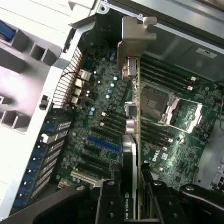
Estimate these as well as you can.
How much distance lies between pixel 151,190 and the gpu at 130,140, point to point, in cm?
5.0
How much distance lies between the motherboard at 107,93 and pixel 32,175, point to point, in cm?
20.6
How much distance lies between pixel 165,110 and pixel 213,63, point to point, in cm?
12.9
